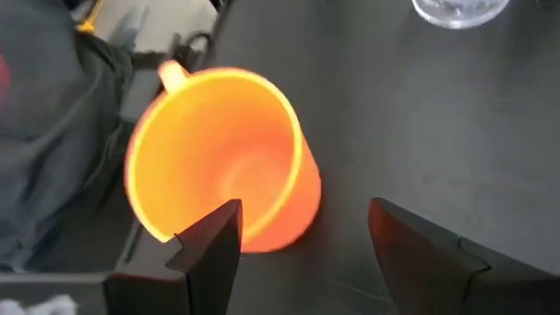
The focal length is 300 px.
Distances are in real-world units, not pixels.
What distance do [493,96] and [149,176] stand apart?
0.22 m

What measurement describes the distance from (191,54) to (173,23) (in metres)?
1.44

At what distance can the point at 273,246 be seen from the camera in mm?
180

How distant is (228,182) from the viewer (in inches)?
8.30

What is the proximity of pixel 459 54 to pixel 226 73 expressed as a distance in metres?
0.17

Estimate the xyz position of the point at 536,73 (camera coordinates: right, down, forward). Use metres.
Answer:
(0.165, -0.054, 0.193)

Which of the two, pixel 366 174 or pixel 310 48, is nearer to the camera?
pixel 366 174

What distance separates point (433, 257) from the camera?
6.9cm

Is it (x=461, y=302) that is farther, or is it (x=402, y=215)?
(x=402, y=215)

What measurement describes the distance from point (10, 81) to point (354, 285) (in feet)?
1.75

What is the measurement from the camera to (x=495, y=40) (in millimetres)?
207

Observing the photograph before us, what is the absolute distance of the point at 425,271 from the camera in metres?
0.07

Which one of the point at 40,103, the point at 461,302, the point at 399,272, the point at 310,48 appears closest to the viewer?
the point at 461,302

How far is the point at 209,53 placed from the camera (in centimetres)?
27.6

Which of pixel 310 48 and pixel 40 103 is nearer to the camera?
pixel 310 48

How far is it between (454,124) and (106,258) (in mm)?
541

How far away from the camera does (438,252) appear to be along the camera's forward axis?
67 millimetres

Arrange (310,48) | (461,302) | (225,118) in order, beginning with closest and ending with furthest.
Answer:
(461,302), (225,118), (310,48)

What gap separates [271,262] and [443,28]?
0.21 metres

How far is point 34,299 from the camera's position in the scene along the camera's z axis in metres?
0.04

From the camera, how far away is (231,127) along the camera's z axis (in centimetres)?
18.5

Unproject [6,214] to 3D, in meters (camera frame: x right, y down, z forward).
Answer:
(-0.449, 0.094, 0.484)

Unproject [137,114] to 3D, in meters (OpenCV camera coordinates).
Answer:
(-0.102, -0.031, 0.214)
